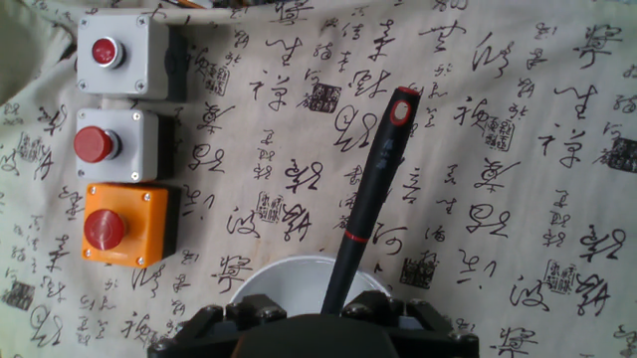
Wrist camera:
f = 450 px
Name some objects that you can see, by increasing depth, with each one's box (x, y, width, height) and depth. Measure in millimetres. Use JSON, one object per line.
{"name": "black pen", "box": [321, 87, 99, 227], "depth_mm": 349}
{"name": "orange push button box", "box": [82, 183, 98, 85], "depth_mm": 452}
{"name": "white bowl", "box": [230, 256, 159, 61], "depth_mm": 459}

